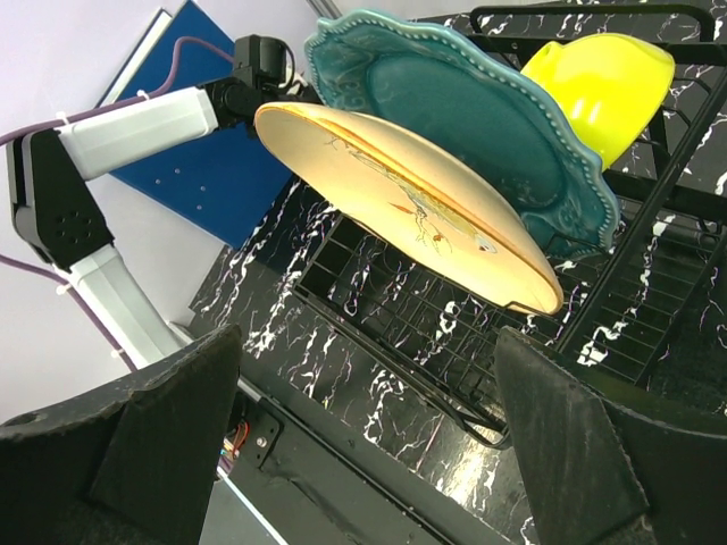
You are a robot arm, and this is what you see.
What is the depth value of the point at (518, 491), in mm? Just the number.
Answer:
439
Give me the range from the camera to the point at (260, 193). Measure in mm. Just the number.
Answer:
846
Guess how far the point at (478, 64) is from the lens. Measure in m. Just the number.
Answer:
0.170
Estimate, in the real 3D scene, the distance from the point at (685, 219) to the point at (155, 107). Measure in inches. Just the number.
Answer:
22.9
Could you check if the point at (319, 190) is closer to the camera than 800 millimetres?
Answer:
yes
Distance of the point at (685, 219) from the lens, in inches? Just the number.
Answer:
17.9
